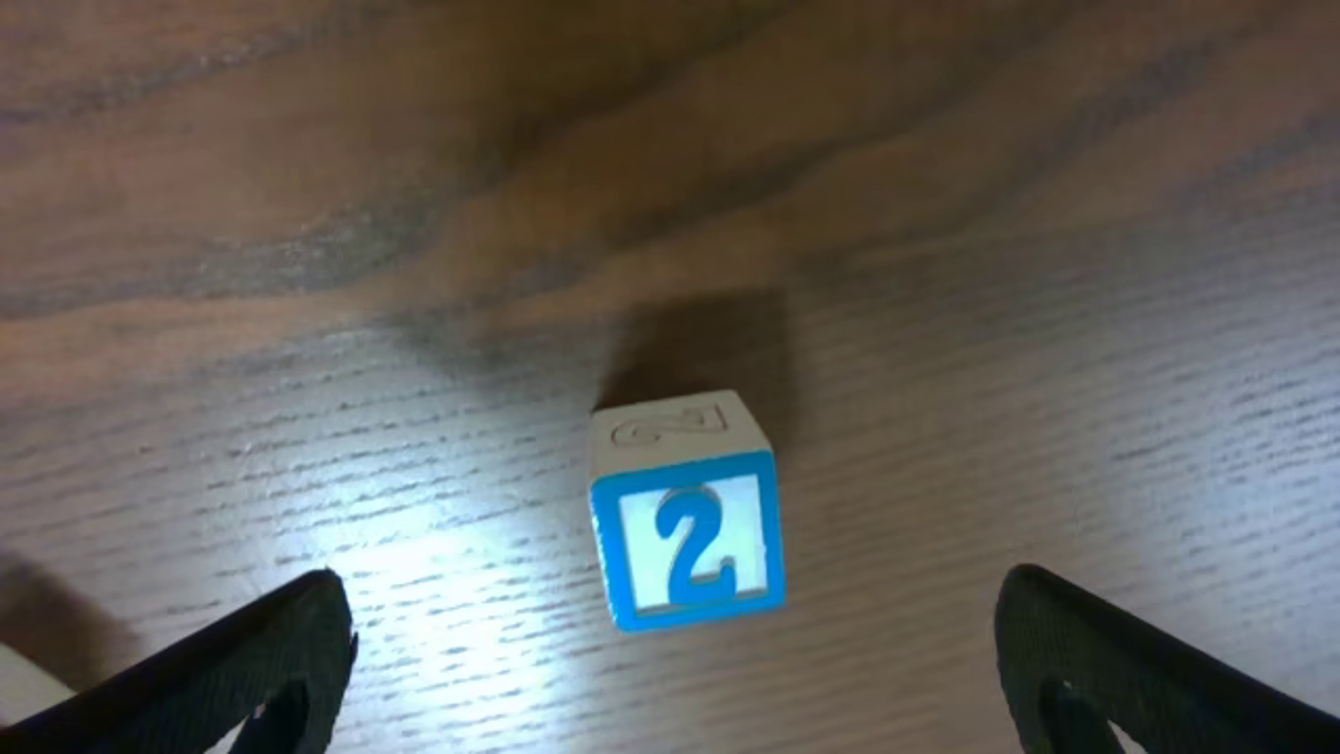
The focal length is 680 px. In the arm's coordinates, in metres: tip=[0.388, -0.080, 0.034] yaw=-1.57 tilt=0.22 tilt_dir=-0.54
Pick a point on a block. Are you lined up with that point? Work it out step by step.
Block: pixel (685, 514)
Spot straight below the gripper: (652, 566)
Error right in the image ≈ 0.005 m
Error up in the image ≈ 0.010 m
Image right, in the arm's axes = (cos(yaw), sin(yaw)) = (cos(-1.57), sin(-1.57)) = (0.001, -1.000)
Image up, in the arm's axes = (-sin(yaw), cos(yaw)) = (1.000, 0.001)
Move = error right * image right + error up * image up = 0.005 * (0.001, -1.000) + 0.010 * (1.000, 0.001) = (0.010, -0.005) m
New position = tip + move = (0.388, -0.080) + (0.010, -0.005) = (0.398, -0.085) m
Length of the move = sqrt(0.010^2 + (-0.005)^2) = 0.011 m
Lined up (within 0.02 m)? 0.011 < 0.02, so yes
